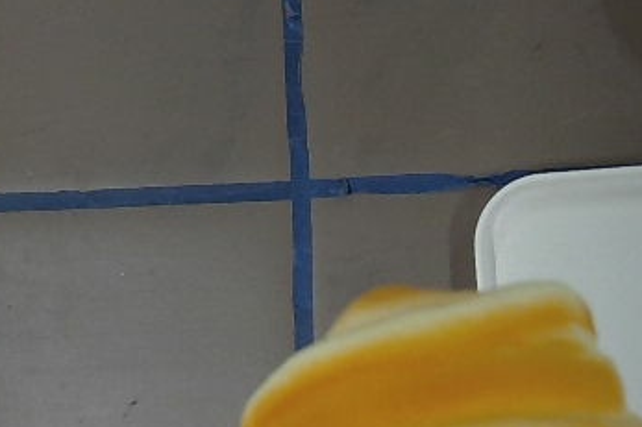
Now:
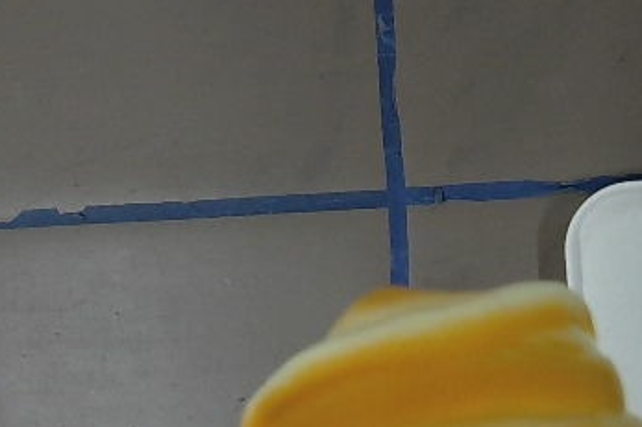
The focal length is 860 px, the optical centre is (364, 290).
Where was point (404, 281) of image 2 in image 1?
[308, 279]
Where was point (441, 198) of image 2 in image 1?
[347, 191]
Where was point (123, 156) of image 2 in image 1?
[21, 142]
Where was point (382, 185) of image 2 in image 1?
[286, 176]
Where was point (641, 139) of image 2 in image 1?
[559, 131]
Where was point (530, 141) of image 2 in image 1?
[441, 131]
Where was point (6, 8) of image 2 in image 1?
out of view
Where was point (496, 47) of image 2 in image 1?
[407, 33]
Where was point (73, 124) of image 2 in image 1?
out of view
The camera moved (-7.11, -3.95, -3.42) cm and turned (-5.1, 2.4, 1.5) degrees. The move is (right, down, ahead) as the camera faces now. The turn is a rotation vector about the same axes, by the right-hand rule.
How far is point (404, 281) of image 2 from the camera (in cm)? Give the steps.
Same point in image 1: (308, 279)
Lens distortion: small
Corrected for the turn = (308, 279) rotated by (5.1, -2.4, -1.5) degrees = (270, 204)
Shift in x = 270 - 404 = -134 px
Pixels from centre = 270 - 364 = -94 px
Depth = (focal length · move right - pixels from centre · move ahead) / shift = (860 · (-7.11) - (-94) · (-3.42)) / (-134) = (-6114.6 - 321.48) / (-134) = -6436.08 / (-134) = 48.0 cm
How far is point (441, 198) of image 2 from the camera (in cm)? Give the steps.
Same point in image 1: (347, 191)
Lens distortion: small
Corrected for the turn = (347, 191) rotated by (5.1, -2.4, -1.5) degrees = (307, 113)
Shift in x = 307 - 441 = -134 px
Pixels from centre = 307 - 364 = -57 px
Depth = (focal length · move right - pixels from centre · move ahead) / shift = (860 · (-7.11) - (-57) · (-3.42)) / (-134) = (-6114.6 - 194.94) / (-134) = -6309.54 / (-134) = 47.1 cm
